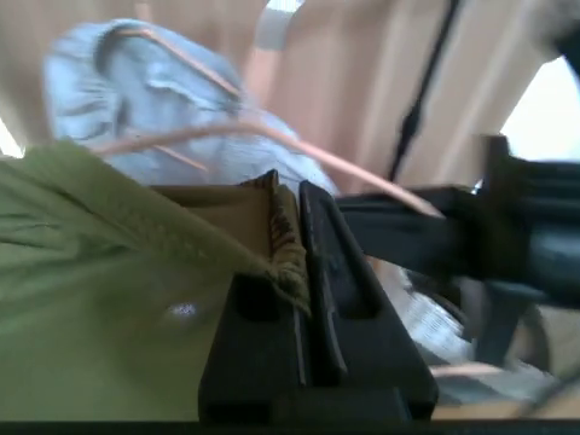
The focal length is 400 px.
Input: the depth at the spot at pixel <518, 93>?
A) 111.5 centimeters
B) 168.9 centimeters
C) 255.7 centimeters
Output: A)
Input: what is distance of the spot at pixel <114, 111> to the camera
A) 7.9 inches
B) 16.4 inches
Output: B)
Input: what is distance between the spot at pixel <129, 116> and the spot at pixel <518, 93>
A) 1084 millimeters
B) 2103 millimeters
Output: A)
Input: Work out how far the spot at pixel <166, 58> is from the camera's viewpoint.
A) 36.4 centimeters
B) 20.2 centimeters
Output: A)
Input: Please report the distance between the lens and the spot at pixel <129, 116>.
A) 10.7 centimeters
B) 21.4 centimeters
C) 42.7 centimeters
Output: C)
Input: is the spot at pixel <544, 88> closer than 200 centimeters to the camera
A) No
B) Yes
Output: B)
